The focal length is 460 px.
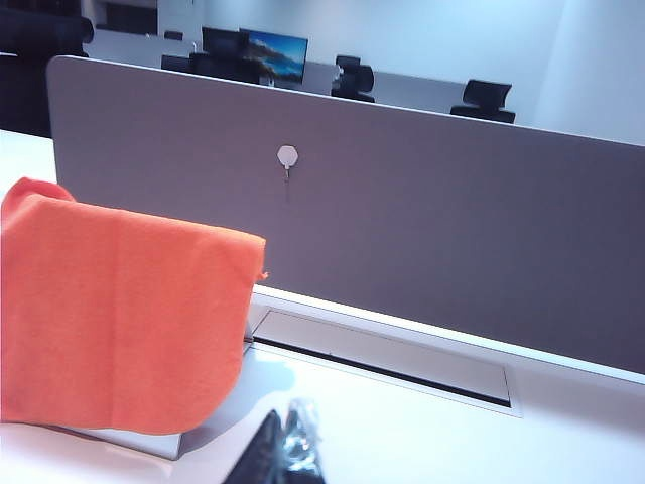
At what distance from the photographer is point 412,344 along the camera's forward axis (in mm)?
715

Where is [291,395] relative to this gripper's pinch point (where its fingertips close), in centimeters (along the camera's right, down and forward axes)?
(-3.7, 15.6, 47.7)

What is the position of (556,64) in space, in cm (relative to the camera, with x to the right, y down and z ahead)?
(158.0, -122.0, 318.5)

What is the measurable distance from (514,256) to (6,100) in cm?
220.8

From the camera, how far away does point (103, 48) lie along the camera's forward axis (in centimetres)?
350.6

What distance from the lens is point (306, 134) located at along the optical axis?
0.67m

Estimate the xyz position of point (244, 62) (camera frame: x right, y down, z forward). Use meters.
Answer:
(-0.549, -1.166, 3.006)

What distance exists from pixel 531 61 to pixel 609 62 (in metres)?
0.49

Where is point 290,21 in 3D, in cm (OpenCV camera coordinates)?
(-30.0, -174.6, 367.4)

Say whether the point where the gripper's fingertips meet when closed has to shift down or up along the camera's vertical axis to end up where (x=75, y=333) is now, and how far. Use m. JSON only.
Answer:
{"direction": "down", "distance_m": 0.056}

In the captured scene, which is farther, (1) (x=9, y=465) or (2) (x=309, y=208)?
(2) (x=309, y=208)

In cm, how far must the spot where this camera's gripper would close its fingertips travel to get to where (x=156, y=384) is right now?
40.6

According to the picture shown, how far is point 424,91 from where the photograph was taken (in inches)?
139.83

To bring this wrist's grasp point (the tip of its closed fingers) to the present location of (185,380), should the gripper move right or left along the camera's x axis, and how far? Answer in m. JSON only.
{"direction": "left", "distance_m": 0.132}

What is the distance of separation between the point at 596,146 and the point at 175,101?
0.59 metres

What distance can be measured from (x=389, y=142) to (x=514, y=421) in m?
0.40

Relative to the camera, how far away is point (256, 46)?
3812mm

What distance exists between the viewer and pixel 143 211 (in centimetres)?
78.1

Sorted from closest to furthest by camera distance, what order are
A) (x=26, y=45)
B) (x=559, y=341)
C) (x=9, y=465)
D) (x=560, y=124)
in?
(x=9, y=465)
(x=559, y=341)
(x=26, y=45)
(x=560, y=124)

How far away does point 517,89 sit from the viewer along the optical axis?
11.094 ft

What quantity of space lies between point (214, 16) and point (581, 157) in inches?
150.28

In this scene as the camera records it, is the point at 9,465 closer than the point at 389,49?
Yes

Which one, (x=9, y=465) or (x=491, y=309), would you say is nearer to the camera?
(x=9, y=465)

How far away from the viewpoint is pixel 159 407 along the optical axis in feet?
1.49

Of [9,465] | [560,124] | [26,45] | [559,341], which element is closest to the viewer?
[9,465]

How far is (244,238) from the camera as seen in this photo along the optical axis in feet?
1.50

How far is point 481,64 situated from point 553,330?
316.2cm
